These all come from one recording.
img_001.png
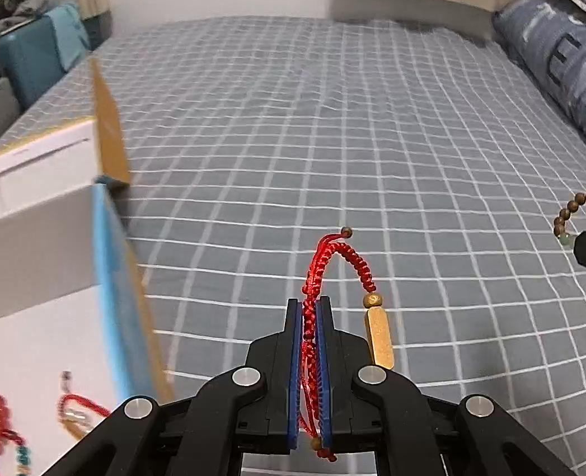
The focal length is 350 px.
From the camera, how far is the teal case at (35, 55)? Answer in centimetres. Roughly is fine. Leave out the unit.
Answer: 72
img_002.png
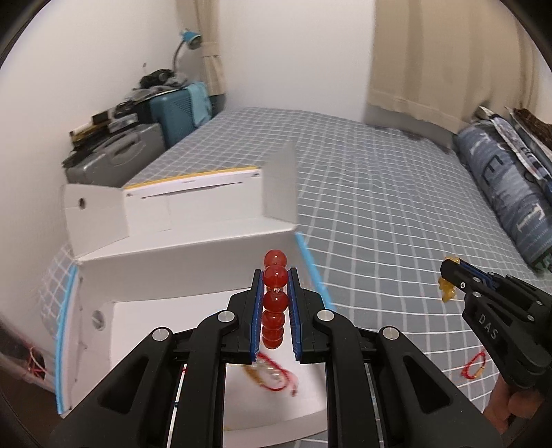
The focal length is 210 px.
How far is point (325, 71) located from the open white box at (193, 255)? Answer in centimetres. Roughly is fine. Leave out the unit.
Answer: 113
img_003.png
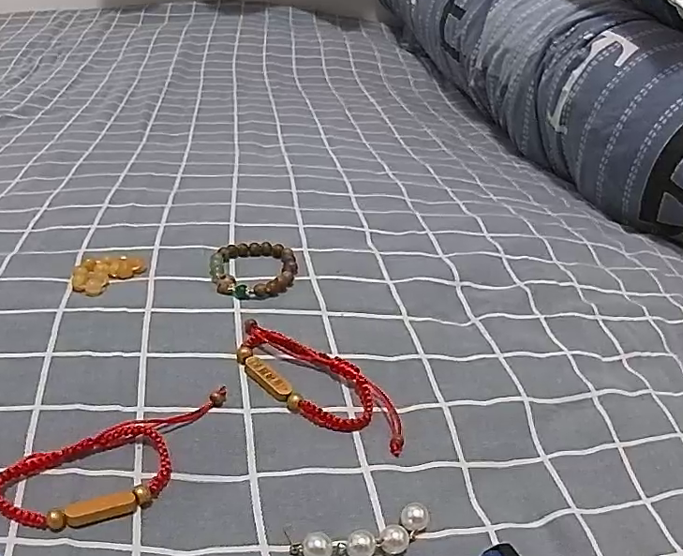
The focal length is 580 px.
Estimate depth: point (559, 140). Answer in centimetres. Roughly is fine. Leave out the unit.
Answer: 65
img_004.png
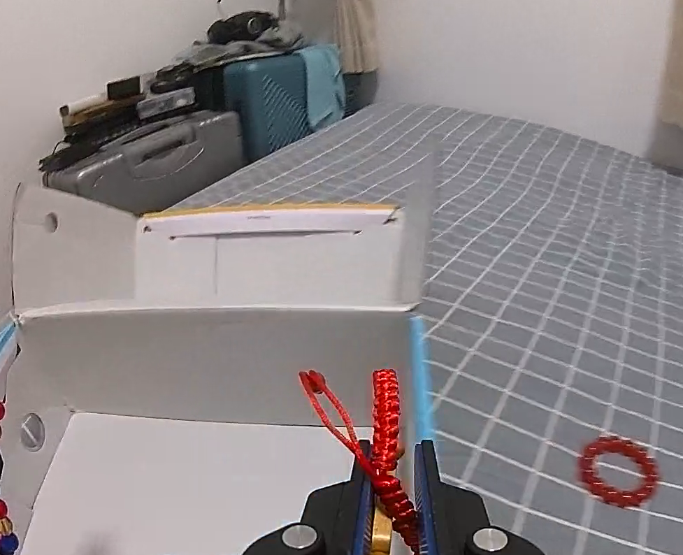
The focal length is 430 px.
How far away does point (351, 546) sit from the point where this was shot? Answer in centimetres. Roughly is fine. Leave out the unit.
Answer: 7
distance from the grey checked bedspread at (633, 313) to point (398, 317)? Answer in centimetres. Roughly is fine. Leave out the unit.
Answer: 40
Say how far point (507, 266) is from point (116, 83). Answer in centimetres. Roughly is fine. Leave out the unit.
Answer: 92
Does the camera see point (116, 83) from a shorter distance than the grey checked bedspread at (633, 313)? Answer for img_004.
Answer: no
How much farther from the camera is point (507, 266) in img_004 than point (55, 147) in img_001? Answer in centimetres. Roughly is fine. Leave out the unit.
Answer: 16
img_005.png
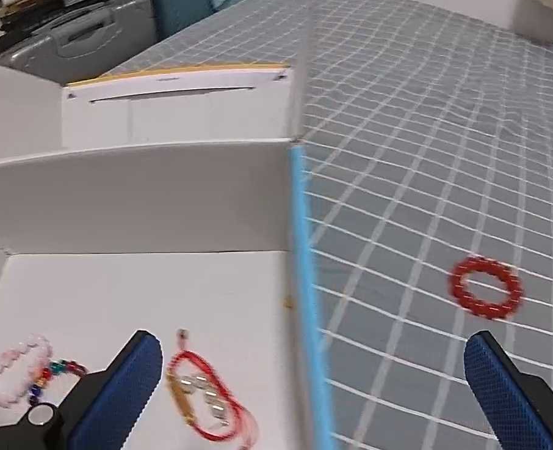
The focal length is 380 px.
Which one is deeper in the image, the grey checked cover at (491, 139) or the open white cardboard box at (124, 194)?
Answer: grey checked cover
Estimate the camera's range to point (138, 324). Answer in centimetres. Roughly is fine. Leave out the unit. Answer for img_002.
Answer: 27
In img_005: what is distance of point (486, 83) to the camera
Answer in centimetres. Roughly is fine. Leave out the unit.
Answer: 69
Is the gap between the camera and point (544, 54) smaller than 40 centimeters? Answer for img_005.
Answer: no
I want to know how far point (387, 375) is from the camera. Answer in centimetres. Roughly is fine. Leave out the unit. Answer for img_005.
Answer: 26
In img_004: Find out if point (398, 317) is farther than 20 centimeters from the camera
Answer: yes
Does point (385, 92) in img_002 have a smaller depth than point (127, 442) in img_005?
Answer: no
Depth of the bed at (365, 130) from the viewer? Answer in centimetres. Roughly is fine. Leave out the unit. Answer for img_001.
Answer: 57
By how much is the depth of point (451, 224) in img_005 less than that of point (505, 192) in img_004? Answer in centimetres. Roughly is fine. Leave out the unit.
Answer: 42
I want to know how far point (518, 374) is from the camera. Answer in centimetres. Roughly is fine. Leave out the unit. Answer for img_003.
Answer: 32
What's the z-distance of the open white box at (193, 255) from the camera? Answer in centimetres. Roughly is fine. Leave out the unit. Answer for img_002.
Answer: 26
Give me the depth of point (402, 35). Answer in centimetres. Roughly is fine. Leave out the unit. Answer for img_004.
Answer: 117
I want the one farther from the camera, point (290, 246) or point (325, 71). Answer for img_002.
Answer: point (325, 71)
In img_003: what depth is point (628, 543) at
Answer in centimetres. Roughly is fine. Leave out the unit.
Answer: 22
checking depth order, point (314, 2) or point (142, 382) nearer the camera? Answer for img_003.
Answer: point (142, 382)
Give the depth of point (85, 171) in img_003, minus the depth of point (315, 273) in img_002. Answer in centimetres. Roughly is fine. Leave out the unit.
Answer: 26
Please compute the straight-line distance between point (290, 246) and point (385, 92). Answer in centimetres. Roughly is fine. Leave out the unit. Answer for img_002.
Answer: 100
